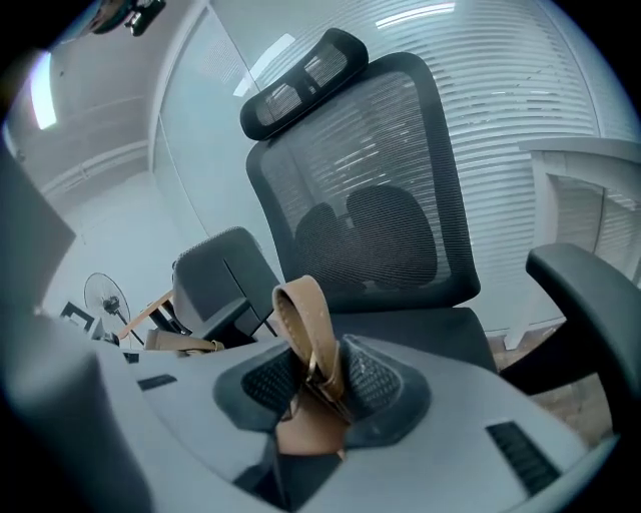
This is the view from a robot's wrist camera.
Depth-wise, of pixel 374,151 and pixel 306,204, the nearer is pixel 374,151.
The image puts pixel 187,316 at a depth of 0.385 meters.
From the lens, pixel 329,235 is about 0.336 meters away.
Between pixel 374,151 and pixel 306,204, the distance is 0.183 meters.
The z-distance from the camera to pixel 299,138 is 0.305 meters.
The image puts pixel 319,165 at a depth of 0.302 meters.
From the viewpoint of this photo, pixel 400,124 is 0.203 meters away.
